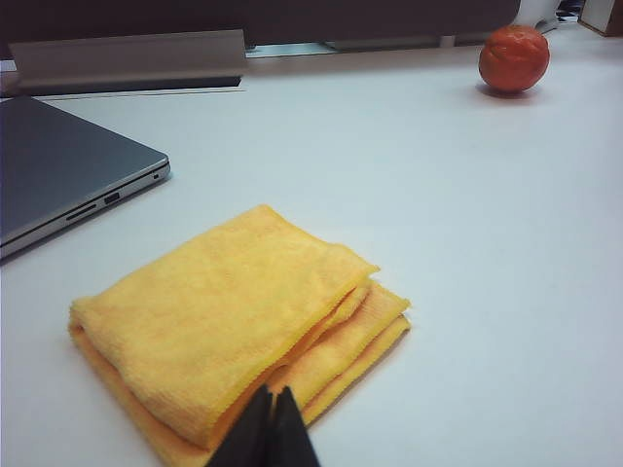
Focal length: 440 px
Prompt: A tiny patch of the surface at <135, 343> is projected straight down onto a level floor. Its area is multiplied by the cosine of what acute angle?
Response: 8 deg

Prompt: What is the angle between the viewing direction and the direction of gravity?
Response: 53 deg

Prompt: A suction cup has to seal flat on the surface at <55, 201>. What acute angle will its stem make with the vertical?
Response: 1 deg

